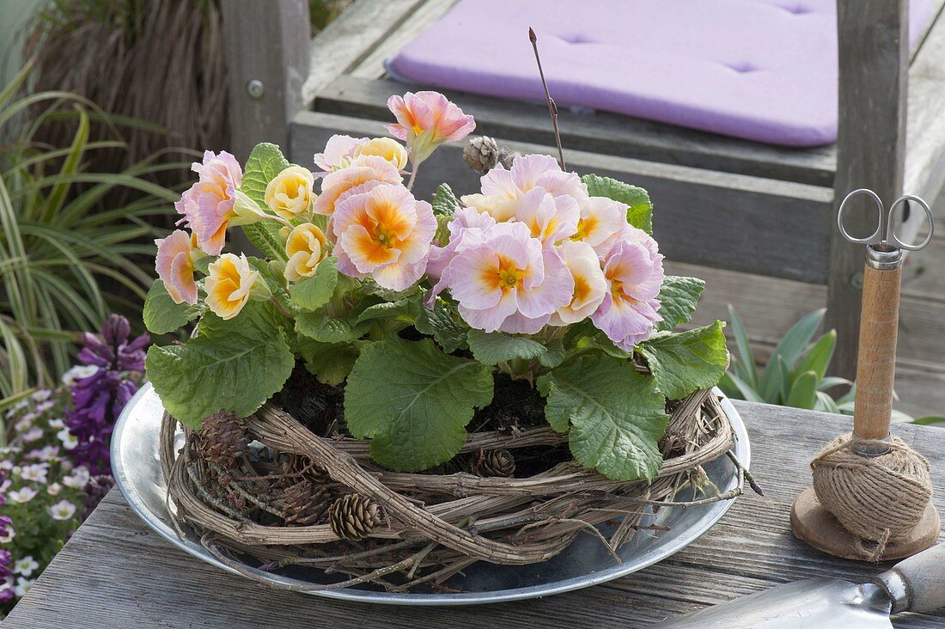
With the gripper opened to 3 cm, will the twine near column 873, row 490 fit between the fingers?
A: Yes B: No
B: No
Depth to the pine cone near column 222, row 440, please.
A: 97 cm B: 69 cm C: 136 cm D: 191 cm
A: 97 cm
With the gripper opened to 1 cm, will the wooden handle near column 876, row 353 fit between the fingers?
A: Yes B: No
B: No
The pine cone near column 222, row 440: how wide?
A: 5 cm B: 2 cm C: 1 cm D: 3 cm
D: 3 cm
Measure the wooden handle near column 876, row 353 to the twine near column 873, row 490, straight line.
A: 9 cm B: 13 cm C: 5 cm
A: 9 cm
